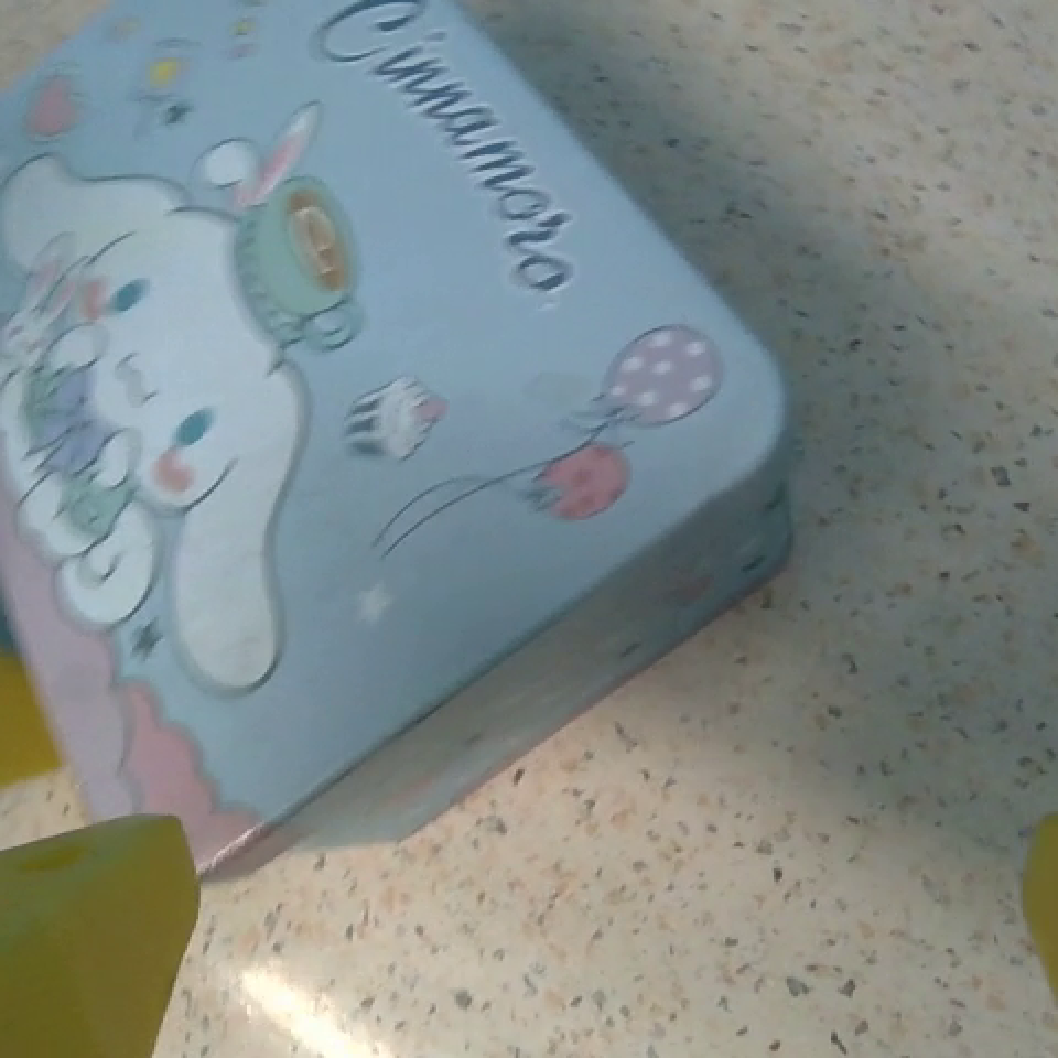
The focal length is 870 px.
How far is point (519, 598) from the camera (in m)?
0.125
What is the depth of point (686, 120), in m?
0.230
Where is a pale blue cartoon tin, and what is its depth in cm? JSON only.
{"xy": [362, 441], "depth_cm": 13.9}
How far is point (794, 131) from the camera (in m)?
0.220
